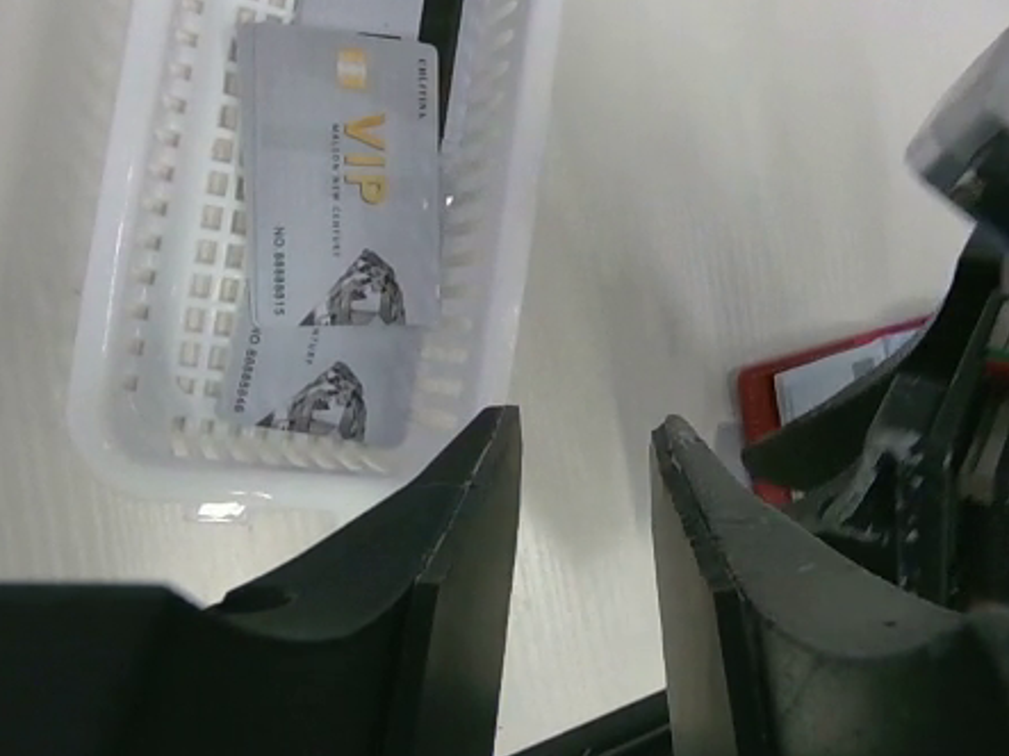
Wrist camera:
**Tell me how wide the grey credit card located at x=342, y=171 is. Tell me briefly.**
To fit around the grey credit card located at x=342, y=171, the fingers should spread 5.5 cm.

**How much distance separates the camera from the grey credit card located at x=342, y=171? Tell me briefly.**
The distance between the lens and the grey credit card located at x=342, y=171 is 25.8 cm.

